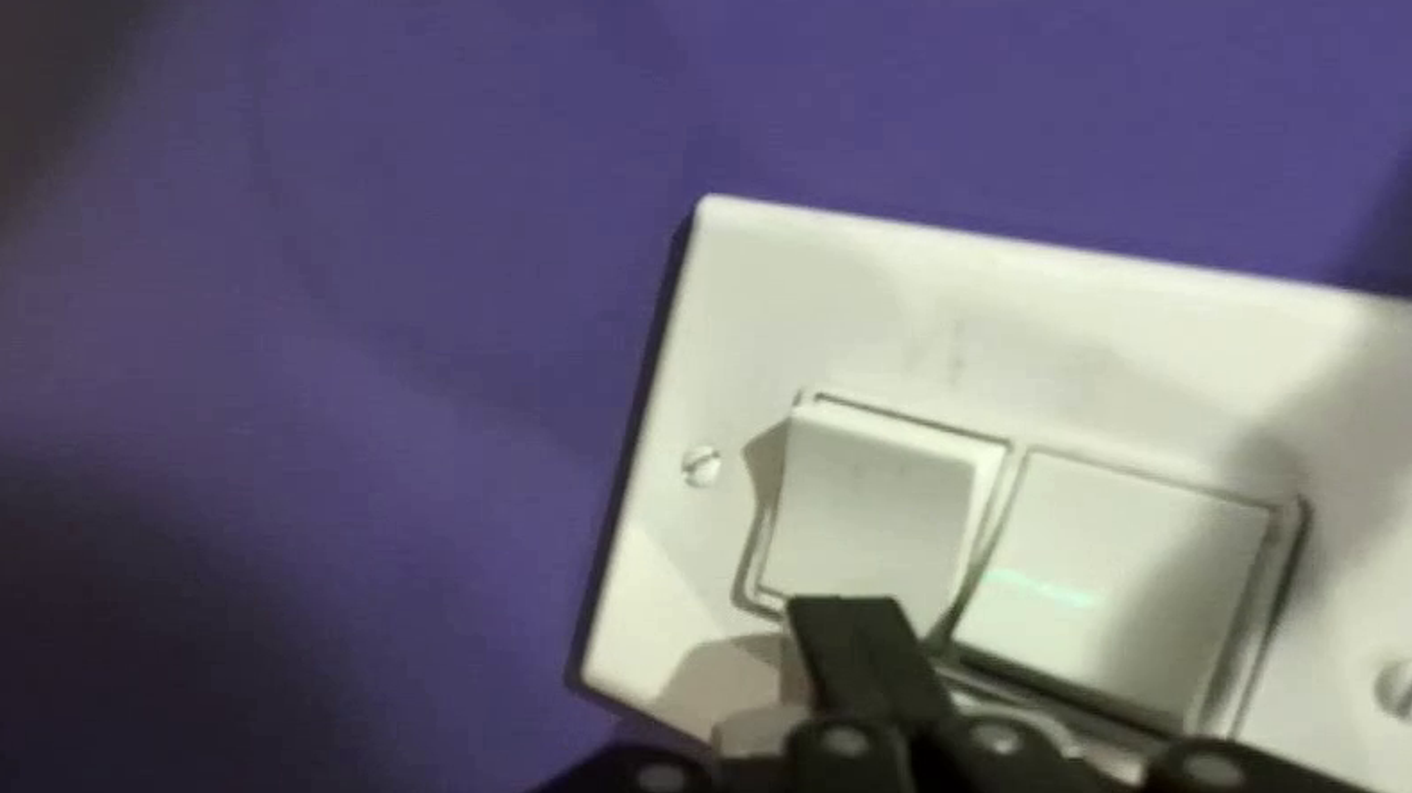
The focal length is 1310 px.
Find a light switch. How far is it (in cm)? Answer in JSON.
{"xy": [1402, 483], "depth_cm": 13.4}
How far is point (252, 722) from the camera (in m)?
0.265
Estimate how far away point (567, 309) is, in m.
0.212
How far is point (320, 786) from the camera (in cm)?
25.2
